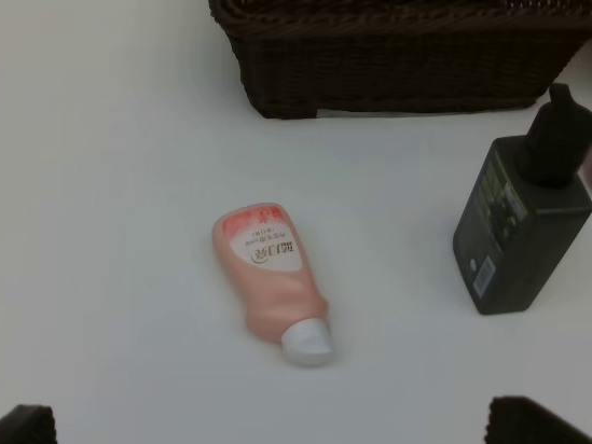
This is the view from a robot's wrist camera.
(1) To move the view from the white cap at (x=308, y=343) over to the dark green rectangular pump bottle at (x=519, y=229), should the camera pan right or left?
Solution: Right.
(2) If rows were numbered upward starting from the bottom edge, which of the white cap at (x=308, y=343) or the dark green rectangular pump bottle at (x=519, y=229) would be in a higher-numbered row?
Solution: The dark green rectangular pump bottle.
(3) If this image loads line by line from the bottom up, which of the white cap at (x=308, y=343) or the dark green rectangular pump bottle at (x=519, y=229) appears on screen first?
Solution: The white cap.
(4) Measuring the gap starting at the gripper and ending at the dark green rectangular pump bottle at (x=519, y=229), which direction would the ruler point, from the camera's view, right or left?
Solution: Right.
